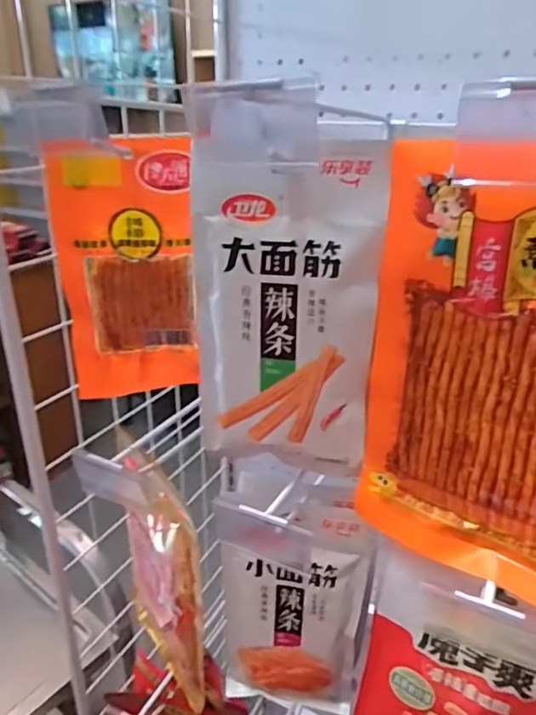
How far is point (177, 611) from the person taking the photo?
20.72 inches

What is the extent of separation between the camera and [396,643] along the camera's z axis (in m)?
0.423

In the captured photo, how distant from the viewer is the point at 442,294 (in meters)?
0.326

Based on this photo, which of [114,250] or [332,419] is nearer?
[332,419]

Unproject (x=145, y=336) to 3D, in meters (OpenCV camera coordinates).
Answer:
(-0.104, -0.018, 0.456)

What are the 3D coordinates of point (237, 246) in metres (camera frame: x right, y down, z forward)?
(-0.020, -0.074, 0.356)

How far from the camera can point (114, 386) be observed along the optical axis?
476 millimetres

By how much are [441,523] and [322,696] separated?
26.6 centimetres

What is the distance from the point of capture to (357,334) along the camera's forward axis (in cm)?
36.3

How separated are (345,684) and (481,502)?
0.910 feet

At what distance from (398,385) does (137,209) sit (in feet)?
0.775

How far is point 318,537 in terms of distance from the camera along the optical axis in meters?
0.443

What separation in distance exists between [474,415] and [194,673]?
398 mm

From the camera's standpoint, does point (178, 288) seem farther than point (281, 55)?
No

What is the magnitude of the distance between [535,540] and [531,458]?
5.4cm

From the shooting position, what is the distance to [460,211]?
302 mm

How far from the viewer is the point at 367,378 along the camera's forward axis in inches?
14.84

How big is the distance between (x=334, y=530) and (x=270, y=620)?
117 millimetres

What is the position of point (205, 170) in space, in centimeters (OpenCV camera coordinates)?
(-4.0, -11.9, 34.2)

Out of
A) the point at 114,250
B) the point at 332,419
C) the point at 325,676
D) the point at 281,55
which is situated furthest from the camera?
the point at 281,55

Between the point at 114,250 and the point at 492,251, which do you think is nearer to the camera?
the point at 492,251

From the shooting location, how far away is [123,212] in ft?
1.378

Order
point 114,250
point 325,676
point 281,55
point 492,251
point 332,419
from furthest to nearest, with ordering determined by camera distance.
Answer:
point 281,55 → point 325,676 → point 114,250 → point 332,419 → point 492,251
